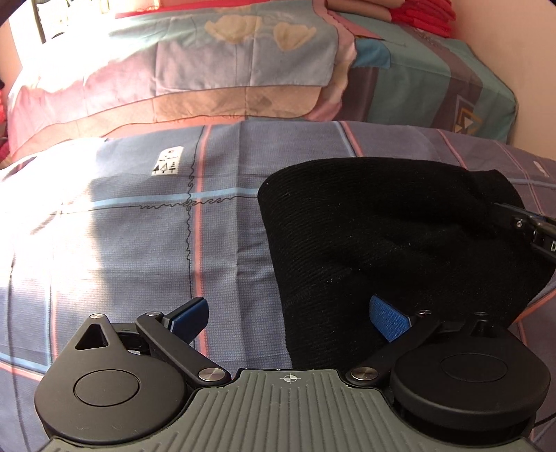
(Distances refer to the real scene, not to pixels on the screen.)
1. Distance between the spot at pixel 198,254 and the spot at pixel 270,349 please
9.3 cm.
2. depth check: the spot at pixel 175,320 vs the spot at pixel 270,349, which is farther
The spot at pixel 270,349.
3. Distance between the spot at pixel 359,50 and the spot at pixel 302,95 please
20.2 cm.
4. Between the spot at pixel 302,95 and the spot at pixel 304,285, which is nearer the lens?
The spot at pixel 304,285.
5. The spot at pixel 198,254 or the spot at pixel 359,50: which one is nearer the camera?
The spot at pixel 198,254.
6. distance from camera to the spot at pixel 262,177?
23.3 cm.
